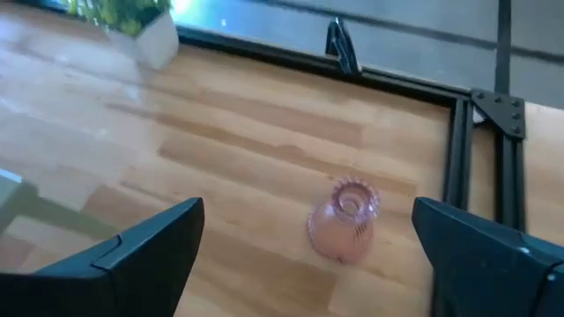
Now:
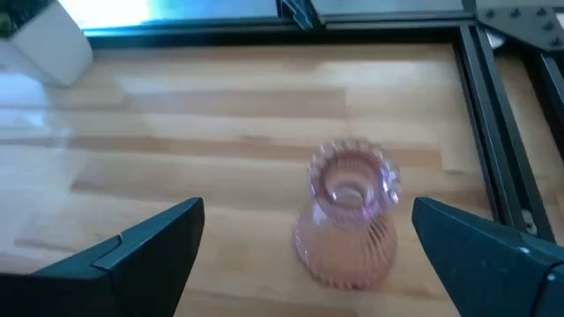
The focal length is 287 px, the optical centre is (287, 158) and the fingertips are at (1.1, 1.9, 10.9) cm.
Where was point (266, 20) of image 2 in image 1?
[316, 56]
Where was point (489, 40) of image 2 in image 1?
[473, 115]
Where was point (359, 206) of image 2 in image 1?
[354, 214]
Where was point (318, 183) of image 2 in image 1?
[334, 197]
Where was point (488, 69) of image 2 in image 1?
[465, 136]
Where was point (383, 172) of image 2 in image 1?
[372, 200]
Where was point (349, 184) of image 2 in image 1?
[351, 200]
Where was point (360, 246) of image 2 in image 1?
[349, 237]
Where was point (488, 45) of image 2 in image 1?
[471, 118]
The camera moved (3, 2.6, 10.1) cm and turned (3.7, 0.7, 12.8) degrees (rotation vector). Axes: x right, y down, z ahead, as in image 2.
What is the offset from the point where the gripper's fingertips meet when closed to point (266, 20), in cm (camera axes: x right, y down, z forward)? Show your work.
Match in image 1: (316, 56)
Lens distortion: small
Corrected for the turn = (316, 56) rotated by (-3.7, -0.7, -12.8) degrees = (291, 73)
Disparity in y = 73 − 20 = 53 px
Pixels from centre = 73 − 158 = -85 px
Depth = (focal length × move down − pixels from centre × move ahead) / disparity = (287 × 2.6 − (-85) × 10.1) / 53 = (746.2 − (-858.5)) / 53 = 1604.7 / 53 = 30.3 cm
Right of the camera ≈ -2.3 cm
Down from the camera ≈ -14.7 cm
From the fingertips = (right, down, depth) − fingertips = (-2.3, -14.7, 30.3) − (1.1, 1.9, 10.9) = (-3.4, -16.6, 19.4) cm
If I closed now, would that point be between the fingertips? no
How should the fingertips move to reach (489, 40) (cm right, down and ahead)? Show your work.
Match in image 1: (473, 115)
Lens distortion: small
Corrected for the turn = (473, 115) rotated by (-3.7, -0.7, -12.8) degrees = (454, 95)
Disparity in y = 95 − 40 = 55 px
Pixels from centre = 95 − 158 = -63 px
Depth = (focal length × move down − pixels from centre × move ahead) / disparity = (287 × 2.6 − (-63) × 10.1) / 55 = (746.2 − (-636.3)) / 55 = 1382.5 / 55 = 25.1 cm
Right of the camera ≈ 17.9 cm
Down from the camera ≈ -10.5 cm
From the fingertips = (right, down, depth) − fingertips = (17.9, -10.5, 25.1) − (1.1, 1.9, 10.9) = (16.8, -12.4, 14.2) cm
If I closed now, would that point be between the fingertips? no
